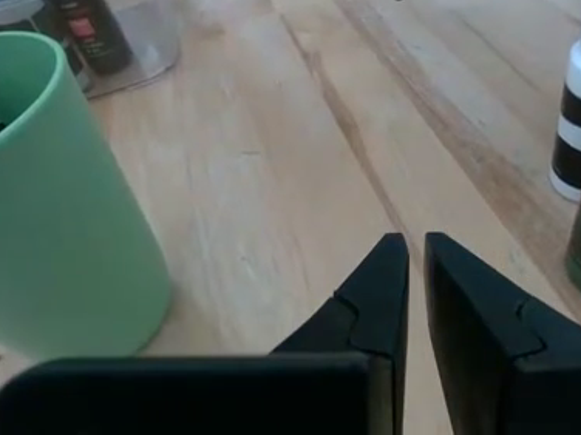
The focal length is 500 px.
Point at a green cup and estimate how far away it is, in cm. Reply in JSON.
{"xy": [11, 242], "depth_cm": 14.5}
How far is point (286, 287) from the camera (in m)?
0.234
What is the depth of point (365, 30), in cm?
38.8
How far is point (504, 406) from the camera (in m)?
0.061
